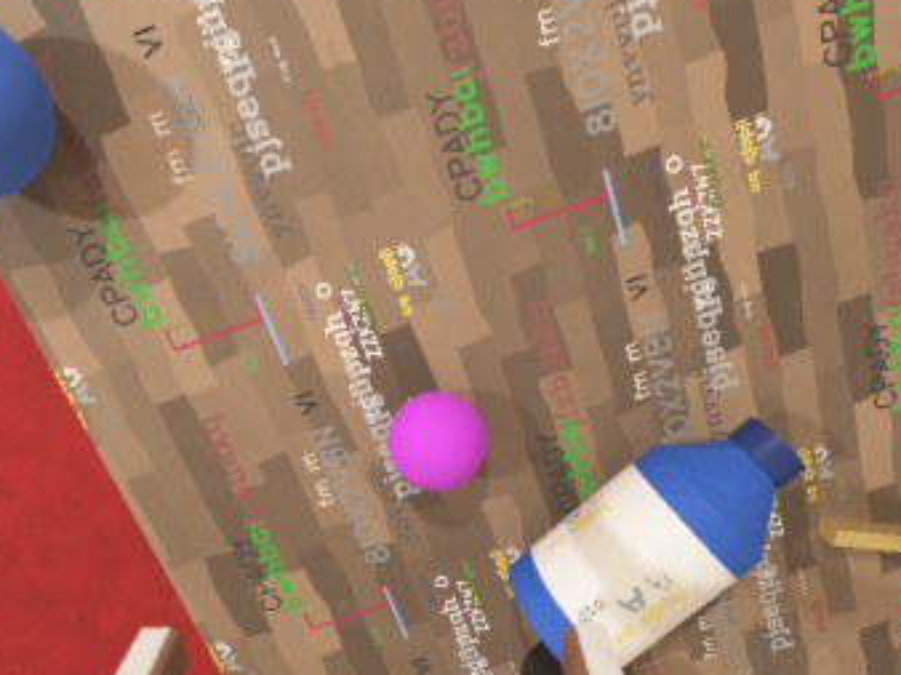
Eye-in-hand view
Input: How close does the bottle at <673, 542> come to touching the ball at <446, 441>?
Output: 4.8 cm
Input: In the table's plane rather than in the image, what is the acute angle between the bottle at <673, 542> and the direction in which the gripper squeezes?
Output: 43 degrees
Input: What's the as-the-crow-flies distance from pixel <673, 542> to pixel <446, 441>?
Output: 9.9 cm
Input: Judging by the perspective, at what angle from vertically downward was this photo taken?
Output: 15 degrees
